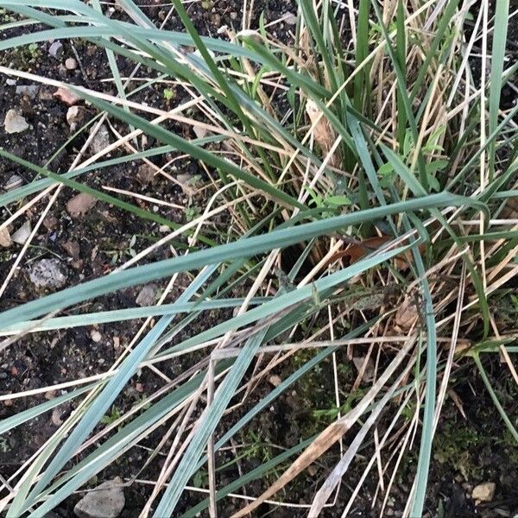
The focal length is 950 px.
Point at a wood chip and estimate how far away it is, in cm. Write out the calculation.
Position in the image: (322, 131)
Edge pixels: (309, 99), (337, 166)
Apparent size = sqrt((337 - 309)^2 + (166 - 99)^2) = 73 px
True size: about 3.6 cm
Distance from the camera = focal length * true size / apparent size = 950 * 3.6 / 73 = 46.8 cm
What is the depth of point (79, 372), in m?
0.531
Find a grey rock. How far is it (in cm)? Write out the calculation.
Position in the image: (48, 274)
Edge pixels: (28, 273), (66, 274)
Apparent size = sqrt((66 - 28)^2 + (274 - 273)^2) = 38 px
True size: about 2.2 cm
Distance from the camera = focal length * true size / apparent size = 950 * 2.2 / 38 = 55.0 cm
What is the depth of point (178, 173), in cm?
55.7
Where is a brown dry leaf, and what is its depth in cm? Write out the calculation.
Position in the image: (370, 248)
Edge pixels: (337, 252), (421, 253)
Apparent size = sqrt((421 - 337)^2 + (253 - 252)^2) = 84 px
True size: about 4.1 cm
Distance from the camera = focal length * true size / apparent size = 950 * 4.1 / 84 = 46.4 cm
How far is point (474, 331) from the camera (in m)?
0.492
